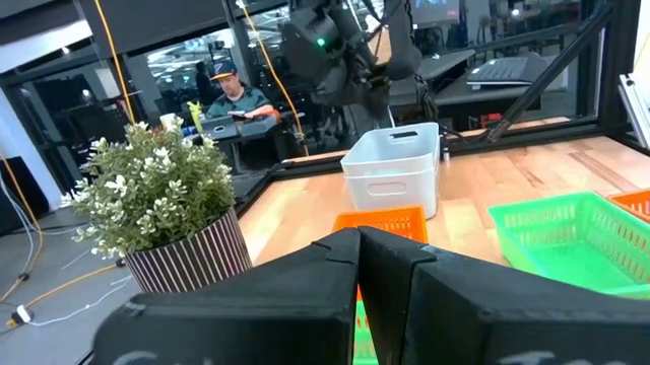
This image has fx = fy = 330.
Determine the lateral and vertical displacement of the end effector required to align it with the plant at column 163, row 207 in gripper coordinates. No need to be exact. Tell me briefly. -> You'd move 0.17 m to the left and 0.07 m down.
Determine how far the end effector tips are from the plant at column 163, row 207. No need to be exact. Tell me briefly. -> approx 0.27 m
